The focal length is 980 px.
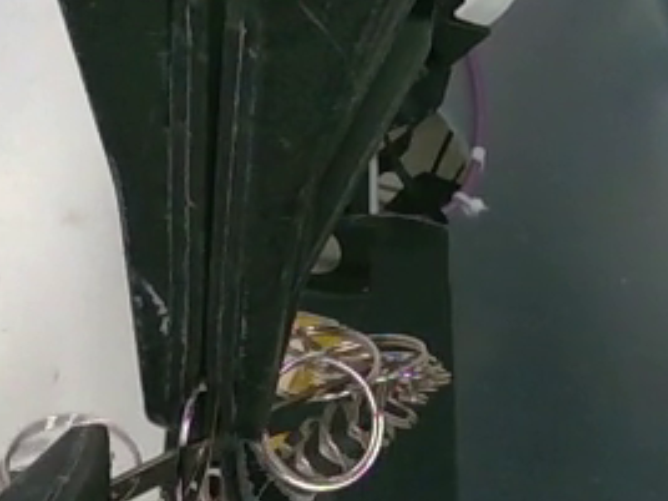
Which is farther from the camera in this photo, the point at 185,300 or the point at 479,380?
the point at 479,380

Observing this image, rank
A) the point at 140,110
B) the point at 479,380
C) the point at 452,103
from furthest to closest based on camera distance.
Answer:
1. the point at 452,103
2. the point at 479,380
3. the point at 140,110

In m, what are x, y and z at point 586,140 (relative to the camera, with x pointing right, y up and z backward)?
(0.163, 0.070, -0.683)

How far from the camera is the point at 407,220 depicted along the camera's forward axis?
0.589 m

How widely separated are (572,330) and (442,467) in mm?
133

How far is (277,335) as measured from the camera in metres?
0.134

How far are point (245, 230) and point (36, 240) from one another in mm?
382

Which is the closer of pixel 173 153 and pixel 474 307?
pixel 173 153

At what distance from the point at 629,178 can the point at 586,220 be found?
56mm

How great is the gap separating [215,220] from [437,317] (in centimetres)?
44.8

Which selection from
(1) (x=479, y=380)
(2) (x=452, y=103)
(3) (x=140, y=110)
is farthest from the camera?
(2) (x=452, y=103)

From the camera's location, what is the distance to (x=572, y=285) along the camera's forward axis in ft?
2.039

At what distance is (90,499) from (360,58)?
0.207ft

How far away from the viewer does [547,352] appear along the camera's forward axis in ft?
1.937

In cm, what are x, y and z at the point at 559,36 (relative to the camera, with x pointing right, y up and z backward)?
(15.2, 14.5, -71.7)

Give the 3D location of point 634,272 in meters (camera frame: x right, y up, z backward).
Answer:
(0.186, -0.016, -0.650)

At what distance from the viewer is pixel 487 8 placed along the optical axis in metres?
0.462

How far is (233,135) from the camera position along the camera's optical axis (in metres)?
0.121

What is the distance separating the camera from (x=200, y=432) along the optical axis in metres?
0.143

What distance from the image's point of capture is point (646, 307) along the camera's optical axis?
641 millimetres

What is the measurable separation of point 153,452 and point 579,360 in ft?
0.884

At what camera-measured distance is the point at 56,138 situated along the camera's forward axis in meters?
0.512
